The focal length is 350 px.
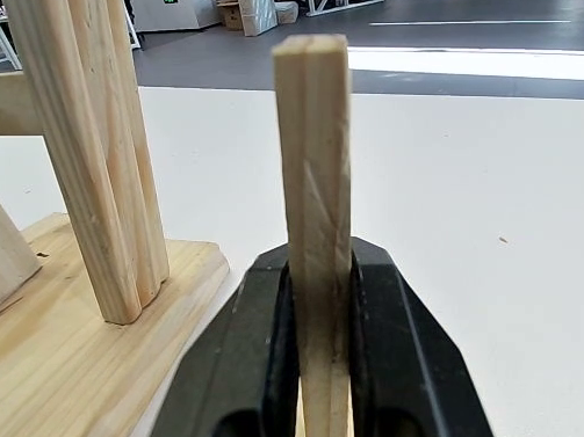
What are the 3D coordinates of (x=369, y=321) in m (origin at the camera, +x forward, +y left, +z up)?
(0.061, -0.014, -0.018)

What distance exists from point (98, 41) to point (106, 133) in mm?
32

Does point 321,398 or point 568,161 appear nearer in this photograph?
point 321,398

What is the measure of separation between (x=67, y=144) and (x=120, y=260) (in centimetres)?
5.3

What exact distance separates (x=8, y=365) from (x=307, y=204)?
191 mm

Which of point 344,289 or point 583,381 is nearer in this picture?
point 344,289

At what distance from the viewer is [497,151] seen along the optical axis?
31.7cm

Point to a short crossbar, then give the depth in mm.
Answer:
[317, 224], 67 mm

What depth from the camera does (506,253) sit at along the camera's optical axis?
0.214 metres

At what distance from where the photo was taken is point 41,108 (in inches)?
5.20

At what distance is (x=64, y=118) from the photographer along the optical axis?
132 millimetres

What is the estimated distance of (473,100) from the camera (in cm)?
42.5

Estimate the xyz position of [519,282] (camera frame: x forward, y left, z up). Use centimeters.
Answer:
(19.4, -13.1, -3.7)

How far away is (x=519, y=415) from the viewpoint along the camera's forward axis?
0.140 metres

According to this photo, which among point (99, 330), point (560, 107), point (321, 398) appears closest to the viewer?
point (321, 398)

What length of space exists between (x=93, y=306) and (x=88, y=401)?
0.192ft

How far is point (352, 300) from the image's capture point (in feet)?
0.234

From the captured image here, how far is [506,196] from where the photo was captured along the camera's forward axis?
26.1 cm
